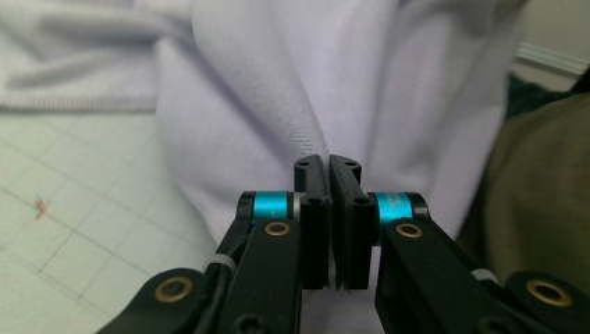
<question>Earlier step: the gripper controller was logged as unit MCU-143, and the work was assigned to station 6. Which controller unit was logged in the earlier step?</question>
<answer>MCU-143</answer>
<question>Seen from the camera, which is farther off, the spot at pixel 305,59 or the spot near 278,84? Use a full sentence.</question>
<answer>Of the spot at pixel 305,59 and the spot near 278,84, the one with the larger depth is the spot at pixel 305,59.</answer>
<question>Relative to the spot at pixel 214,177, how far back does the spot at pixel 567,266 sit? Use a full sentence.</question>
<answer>Relative to the spot at pixel 214,177, the spot at pixel 567,266 is further back by 46 mm.</answer>
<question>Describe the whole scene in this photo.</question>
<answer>A black two-fingered gripper with bright blue bands is in front of a pale lavender piece of cloth that hangs in folds. On the left, a whitish surface marked with grid lines has a small reddish mark on it. An olive-brown area is visible on the right.</answer>
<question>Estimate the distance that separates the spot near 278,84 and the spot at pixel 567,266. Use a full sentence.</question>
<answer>The direct distance between the spot near 278,84 and the spot at pixel 567,266 works out to 188 mm.</answer>
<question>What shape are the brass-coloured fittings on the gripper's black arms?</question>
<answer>Round, like rings</answer>
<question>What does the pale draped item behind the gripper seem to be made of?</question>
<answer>It seems to be made of soft woven or knitted fabric.</answer>
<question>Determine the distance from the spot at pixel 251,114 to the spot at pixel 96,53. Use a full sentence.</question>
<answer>Measured in 3D, the distance from the spot at pixel 251,114 to the spot at pixel 96,53 is 121 mm.</answer>
